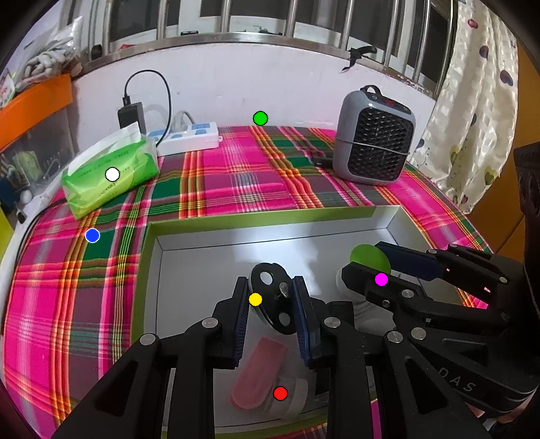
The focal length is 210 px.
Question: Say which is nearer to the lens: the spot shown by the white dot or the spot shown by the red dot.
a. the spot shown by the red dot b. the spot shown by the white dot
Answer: a

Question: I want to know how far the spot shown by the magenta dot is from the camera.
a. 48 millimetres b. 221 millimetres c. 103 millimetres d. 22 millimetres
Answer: c

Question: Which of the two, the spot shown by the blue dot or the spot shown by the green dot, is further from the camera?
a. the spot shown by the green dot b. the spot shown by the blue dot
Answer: a

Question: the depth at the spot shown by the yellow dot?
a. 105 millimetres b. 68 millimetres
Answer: a

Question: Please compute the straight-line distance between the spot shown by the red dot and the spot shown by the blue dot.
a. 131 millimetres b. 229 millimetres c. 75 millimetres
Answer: b

